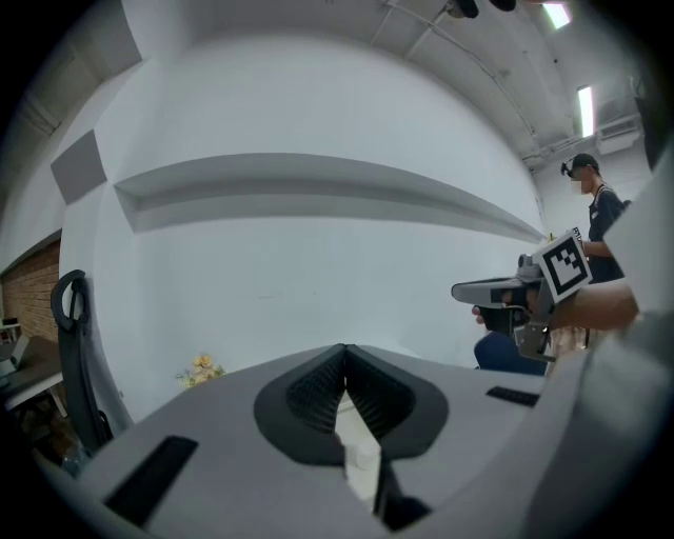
- How far away from the viewer does the surface at (423, 179) sit, in centimeters? No need to be exact. Format: JSON
- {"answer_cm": 58}
- So how far away from us is the surface at (418, 242) in this picture, in centimeters? No need to be exact. Format: JSON
- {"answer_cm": 72}
- Which is farther from the spot the photo was taken from, the surface at (367, 207) or the surface at (271, 356)? Format: JSON
- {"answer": "surface at (367, 207)"}
